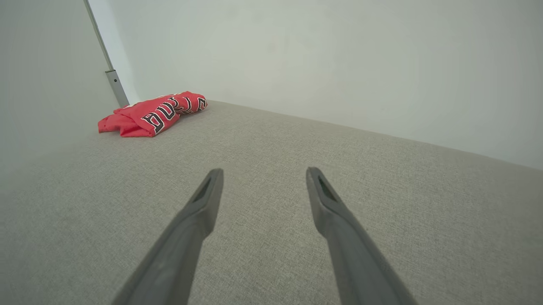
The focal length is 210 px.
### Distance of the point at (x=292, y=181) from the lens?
About 252 millimeters.

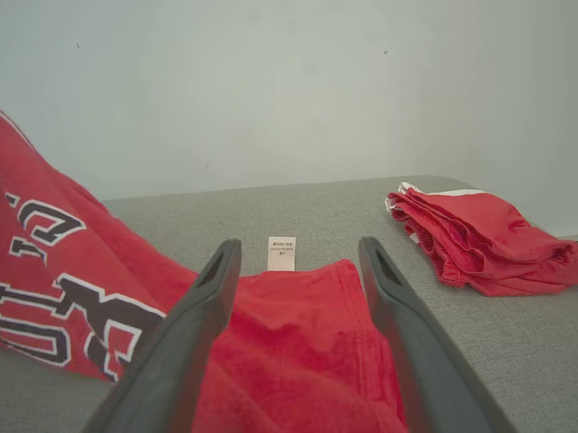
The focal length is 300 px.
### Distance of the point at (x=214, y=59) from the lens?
About 571 millimeters.

